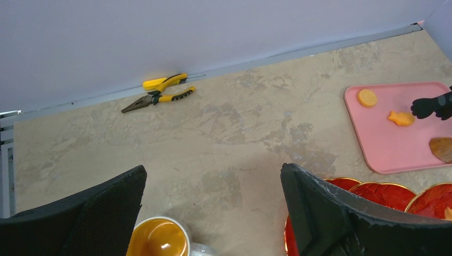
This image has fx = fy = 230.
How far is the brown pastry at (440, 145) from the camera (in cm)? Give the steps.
True size: about 5.6 cm
Endpoints: (440, 137), (440, 160)
Apparent size = 160 - 137 = 23 px
Distance from the camera = focal length * true size / apparent size = 230 * 5.6 / 23 = 56.0 cm
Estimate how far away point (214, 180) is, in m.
0.46
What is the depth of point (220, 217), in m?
0.43
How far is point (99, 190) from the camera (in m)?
0.10
